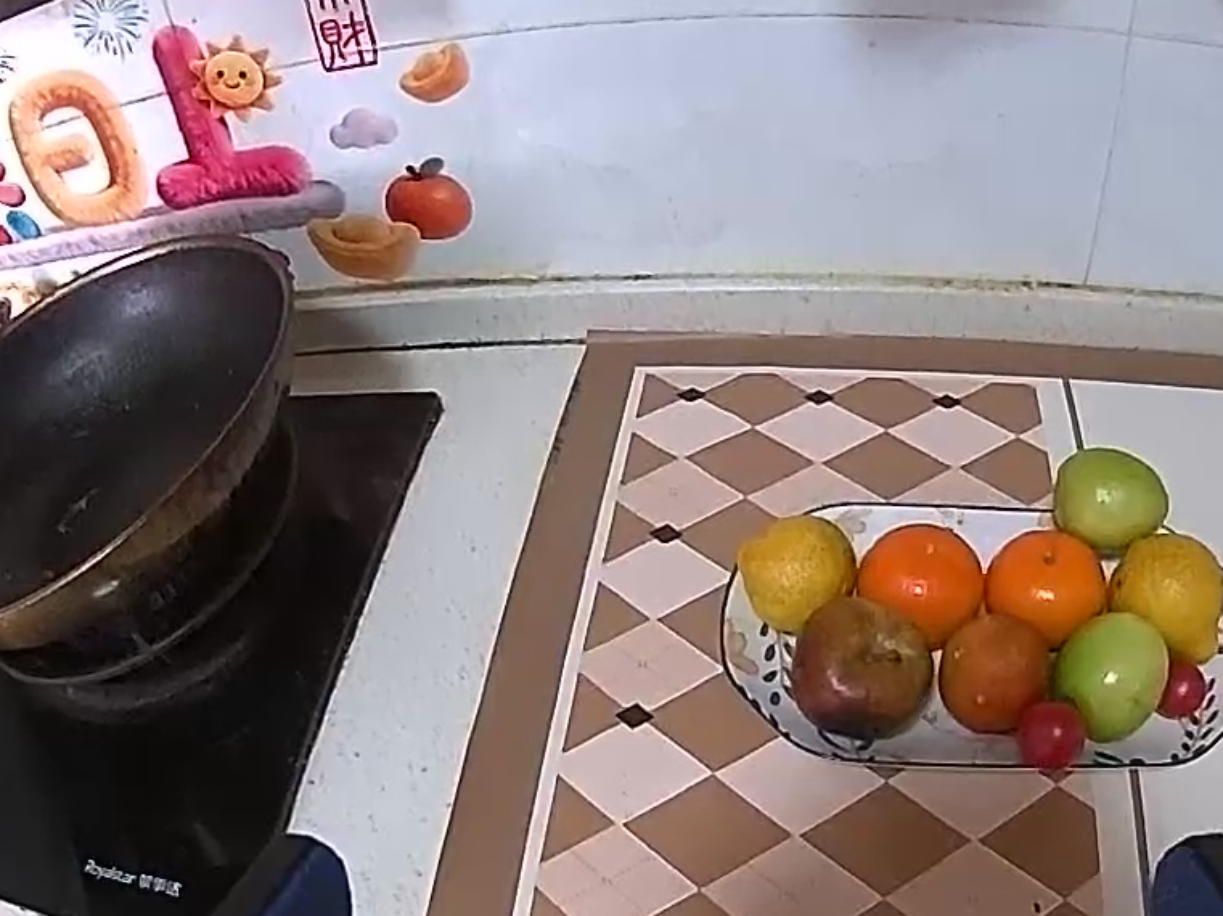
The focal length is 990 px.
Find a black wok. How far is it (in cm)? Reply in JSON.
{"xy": [81, 444], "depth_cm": 54.2}
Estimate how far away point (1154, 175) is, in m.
0.554
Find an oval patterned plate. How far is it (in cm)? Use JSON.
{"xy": [1209, 733], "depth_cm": 43.2}
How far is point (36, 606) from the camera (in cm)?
36.8
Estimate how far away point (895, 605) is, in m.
0.465
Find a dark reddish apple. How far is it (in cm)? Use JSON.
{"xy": [860, 669], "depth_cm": 42.6}
